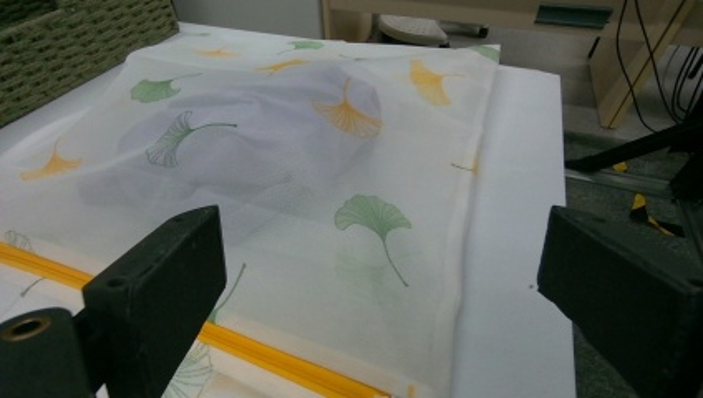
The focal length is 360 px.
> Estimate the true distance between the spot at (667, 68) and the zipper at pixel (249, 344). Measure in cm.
174.3 cm
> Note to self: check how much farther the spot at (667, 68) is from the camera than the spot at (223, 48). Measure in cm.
84.5 cm
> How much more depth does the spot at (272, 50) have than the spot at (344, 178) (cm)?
17.4 cm
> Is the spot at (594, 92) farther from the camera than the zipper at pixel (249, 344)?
Yes
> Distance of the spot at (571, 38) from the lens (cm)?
184.3 cm
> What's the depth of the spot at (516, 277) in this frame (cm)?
21.6 cm
